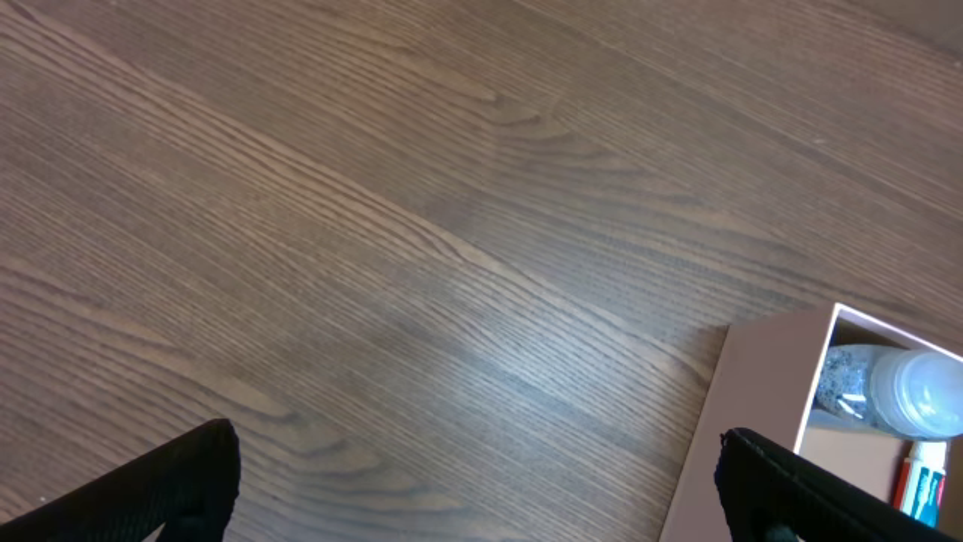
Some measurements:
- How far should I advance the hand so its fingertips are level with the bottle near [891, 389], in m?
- Something like 0.120 m.
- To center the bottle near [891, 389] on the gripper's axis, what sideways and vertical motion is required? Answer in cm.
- It's 20.3 cm right and 8.6 cm down in the gripper's frame.
